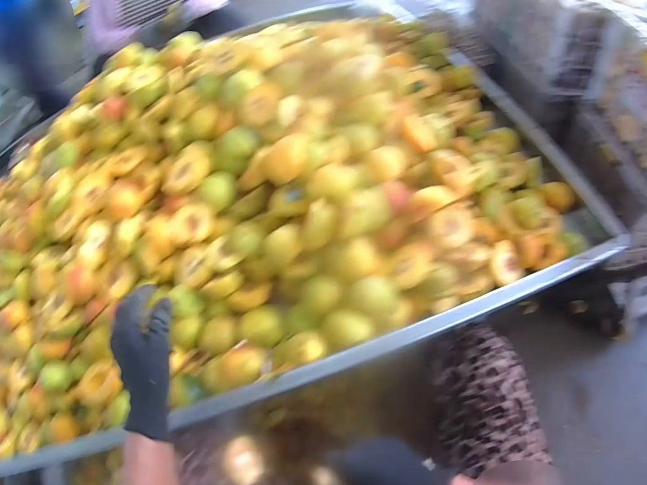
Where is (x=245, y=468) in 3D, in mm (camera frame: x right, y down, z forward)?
(-70, 180, 265)

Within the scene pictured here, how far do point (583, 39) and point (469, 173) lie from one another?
52.7 centimetres

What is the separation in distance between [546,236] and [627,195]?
38.6 cm

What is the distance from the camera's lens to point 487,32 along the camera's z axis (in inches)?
38.90

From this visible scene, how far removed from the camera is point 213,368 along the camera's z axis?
1.532ft

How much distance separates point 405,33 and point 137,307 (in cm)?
84.1

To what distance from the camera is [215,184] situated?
0.560 m

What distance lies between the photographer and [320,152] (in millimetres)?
530

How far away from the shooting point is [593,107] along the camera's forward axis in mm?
682

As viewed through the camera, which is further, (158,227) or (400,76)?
(400,76)

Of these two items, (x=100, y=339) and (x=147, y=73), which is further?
(x=147, y=73)

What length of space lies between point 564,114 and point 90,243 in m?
1.058

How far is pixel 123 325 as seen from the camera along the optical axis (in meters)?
0.375

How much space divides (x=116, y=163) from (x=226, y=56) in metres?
0.260

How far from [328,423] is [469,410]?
0.311 m

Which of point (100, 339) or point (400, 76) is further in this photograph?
point (400, 76)

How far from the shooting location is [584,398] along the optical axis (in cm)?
73.5

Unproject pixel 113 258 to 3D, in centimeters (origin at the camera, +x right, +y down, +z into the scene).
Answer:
(-32.6, 1.4, 52.2)

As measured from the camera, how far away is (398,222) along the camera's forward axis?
0.512 meters

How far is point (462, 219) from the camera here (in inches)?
20.05

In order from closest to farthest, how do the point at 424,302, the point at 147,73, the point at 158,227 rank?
1. the point at 424,302
2. the point at 158,227
3. the point at 147,73

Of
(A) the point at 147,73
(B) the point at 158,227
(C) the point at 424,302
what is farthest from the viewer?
(A) the point at 147,73

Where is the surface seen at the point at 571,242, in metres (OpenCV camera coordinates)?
(0.390, -0.010, 0.510)
